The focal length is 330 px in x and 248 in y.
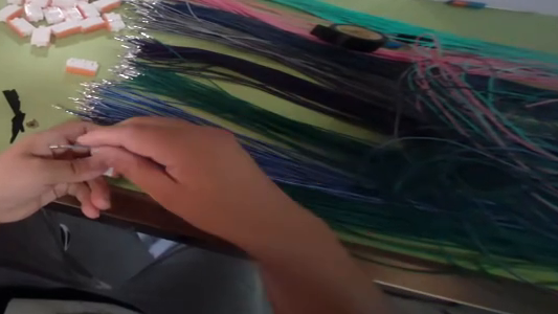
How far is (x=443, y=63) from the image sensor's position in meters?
0.444

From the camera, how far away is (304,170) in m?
0.369

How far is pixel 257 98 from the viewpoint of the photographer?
1.266ft

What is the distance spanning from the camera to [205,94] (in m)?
0.354

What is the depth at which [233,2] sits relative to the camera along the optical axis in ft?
1.460

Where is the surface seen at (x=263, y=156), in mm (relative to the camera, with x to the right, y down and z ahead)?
(-7, 1, 354)

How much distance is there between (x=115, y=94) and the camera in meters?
0.303

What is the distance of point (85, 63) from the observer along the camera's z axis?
0.300m

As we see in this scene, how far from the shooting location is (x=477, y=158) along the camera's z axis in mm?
405

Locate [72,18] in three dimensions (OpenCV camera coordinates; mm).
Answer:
(-185, -201, 316)

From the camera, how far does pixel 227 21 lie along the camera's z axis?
1.373 ft

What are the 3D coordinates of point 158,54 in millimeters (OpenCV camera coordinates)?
(-96, -139, 353)
